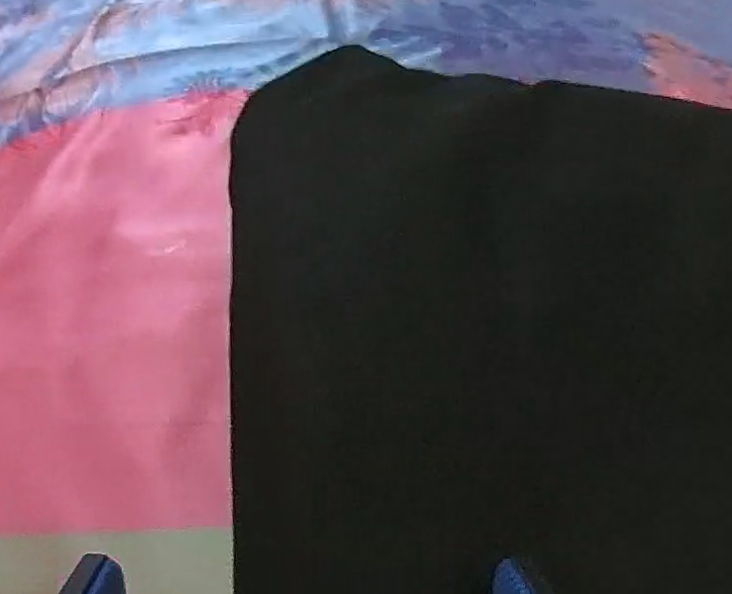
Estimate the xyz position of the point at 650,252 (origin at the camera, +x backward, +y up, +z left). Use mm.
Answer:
(-192, 18, -96)

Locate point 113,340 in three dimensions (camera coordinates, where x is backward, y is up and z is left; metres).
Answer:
(-0.208, -0.014, 0.091)

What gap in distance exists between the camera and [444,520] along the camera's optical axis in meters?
0.138

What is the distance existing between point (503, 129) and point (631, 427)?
0.122 m

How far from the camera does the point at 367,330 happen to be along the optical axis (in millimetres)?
173

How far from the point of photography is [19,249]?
25.4cm

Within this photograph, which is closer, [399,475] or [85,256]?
[399,475]

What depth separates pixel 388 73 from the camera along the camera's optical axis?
0.265 meters

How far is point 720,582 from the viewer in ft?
0.416

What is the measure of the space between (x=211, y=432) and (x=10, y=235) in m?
0.168

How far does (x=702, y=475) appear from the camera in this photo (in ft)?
0.480

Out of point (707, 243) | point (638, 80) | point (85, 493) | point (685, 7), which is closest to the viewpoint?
point (85, 493)

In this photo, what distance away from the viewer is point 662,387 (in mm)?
163

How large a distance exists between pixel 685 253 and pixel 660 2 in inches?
16.51

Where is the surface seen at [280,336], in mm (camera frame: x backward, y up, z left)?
(-176, -11, 25)

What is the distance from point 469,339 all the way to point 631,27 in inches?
15.19

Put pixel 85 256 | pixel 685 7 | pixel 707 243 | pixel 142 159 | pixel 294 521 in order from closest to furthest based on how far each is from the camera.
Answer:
pixel 294 521
pixel 707 243
pixel 85 256
pixel 142 159
pixel 685 7

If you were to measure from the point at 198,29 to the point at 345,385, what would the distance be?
351 millimetres

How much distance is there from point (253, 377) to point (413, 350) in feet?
0.150

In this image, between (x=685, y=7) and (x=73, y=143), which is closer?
(x=73, y=143)

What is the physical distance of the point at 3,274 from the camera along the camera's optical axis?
24.2cm

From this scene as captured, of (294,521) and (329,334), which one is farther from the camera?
(329,334)

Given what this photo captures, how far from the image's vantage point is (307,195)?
8.31 inches
